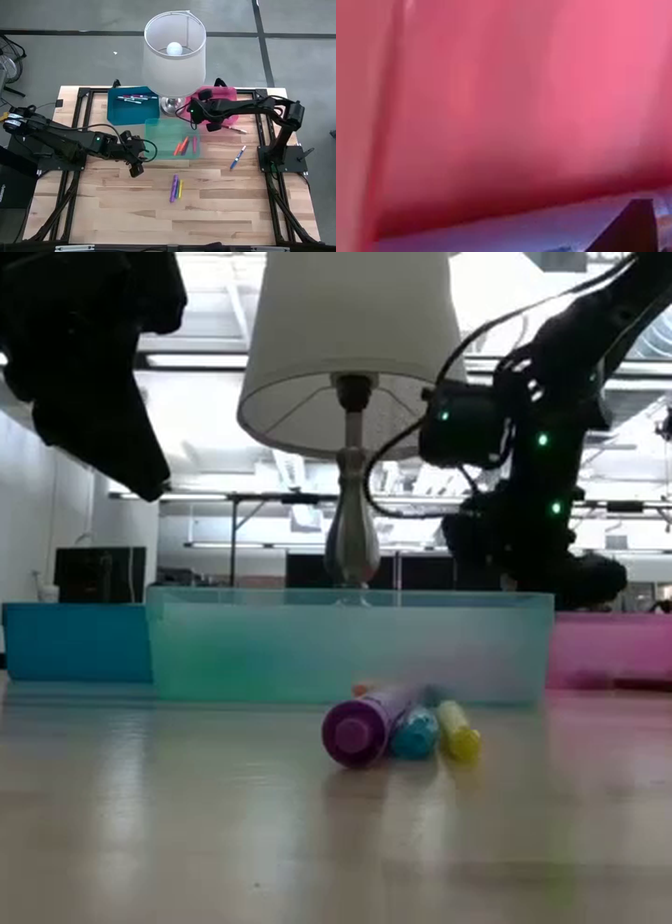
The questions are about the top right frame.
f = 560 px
Prompt: Let me know whether the white-barrelled marker located at (x=540, y=244) is farther from the camera than 10 cm.
[a] No
[b] Yes
Response: b

Prompt: Which is nearest the camera out of the spot at pixel (x=652, y=139) and the pink bin located at (x=657, y=5)?
[a] the pink bin located at (x=657, y=5)
[b] the spot at pixel (x=652, y=139)
Response: a

Prompt: Which has the larger distance to the camera, the spot at pixel (x=490, y=180) or the spot at pixel (x=412, y=67)?
[a] the spot at pixel (x=412, y=67)
[b] the spot at pixel (x=490, y=180)
Response: b

Prompt: How far is the spot at pixel (x=462, y=199) from me, looking through this camera?
[a] 15.0 cm
[b] 26.7 cm
[c] 47.2 cm
[d] 8.5 cm
Response: a

